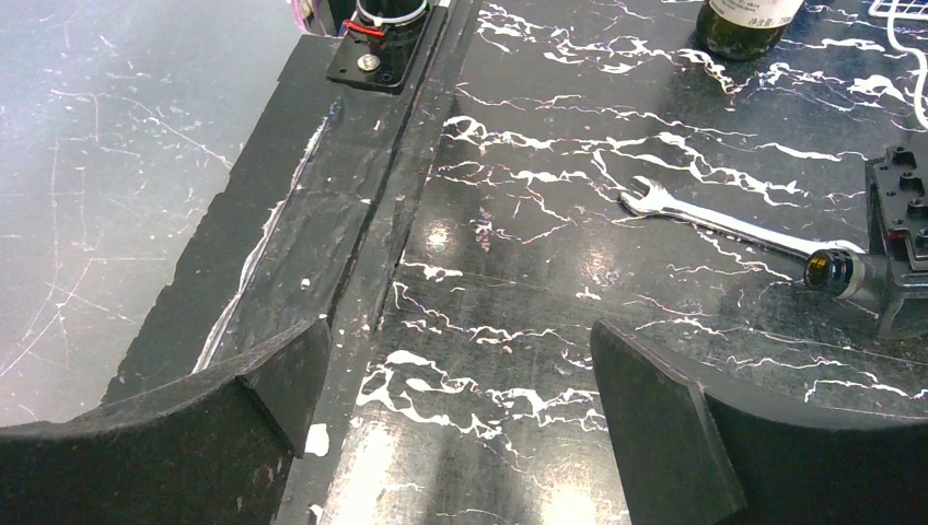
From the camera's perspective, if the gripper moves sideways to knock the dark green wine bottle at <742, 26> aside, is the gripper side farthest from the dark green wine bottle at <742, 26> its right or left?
Left.
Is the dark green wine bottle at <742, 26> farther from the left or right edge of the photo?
Left.
